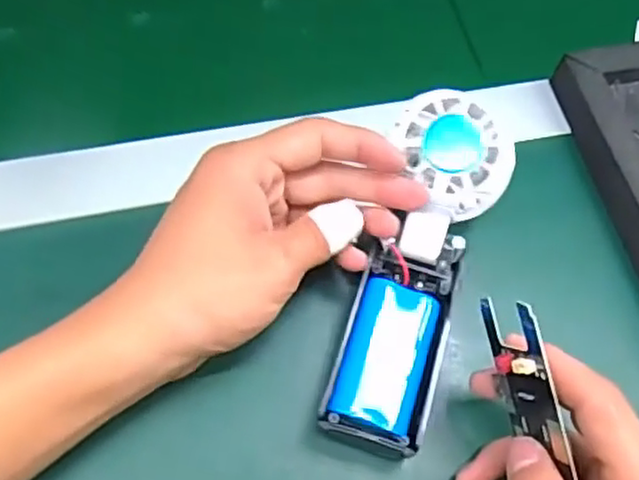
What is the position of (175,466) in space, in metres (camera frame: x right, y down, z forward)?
(-0.062, 0.097, 0.292)

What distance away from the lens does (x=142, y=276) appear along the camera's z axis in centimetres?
26.9

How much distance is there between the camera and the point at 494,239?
38.2 cm

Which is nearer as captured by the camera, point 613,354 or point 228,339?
point 228,339

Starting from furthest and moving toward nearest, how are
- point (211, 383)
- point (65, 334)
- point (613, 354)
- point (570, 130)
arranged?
1. point (570, 130)
2. point (613, 354)
3. point (211, 383)
4. point (65, 334)

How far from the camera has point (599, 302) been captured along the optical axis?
362mm

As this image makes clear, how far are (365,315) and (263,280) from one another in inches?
2.72

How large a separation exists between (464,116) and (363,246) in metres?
0.077

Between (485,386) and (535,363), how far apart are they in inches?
1.71

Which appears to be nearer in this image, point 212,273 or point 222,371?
point 212,273

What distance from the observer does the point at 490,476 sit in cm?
29.2

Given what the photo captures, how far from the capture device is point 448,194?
31.6cm

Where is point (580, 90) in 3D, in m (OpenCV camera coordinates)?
(0.145, -0.083, 0.376)

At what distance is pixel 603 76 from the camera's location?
0.382m

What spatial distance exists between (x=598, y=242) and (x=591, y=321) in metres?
0.043

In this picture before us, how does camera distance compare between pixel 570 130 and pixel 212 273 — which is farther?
pixel 570 130

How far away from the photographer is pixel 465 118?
0.316 m

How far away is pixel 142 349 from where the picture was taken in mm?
259

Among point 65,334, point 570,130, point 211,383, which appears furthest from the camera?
point 570,130

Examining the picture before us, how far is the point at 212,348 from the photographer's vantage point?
271 millimetres

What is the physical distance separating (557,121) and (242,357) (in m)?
0.227

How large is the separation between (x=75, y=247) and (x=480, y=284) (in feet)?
0.724

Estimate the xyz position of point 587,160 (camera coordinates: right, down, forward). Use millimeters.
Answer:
(151, -45, 382)
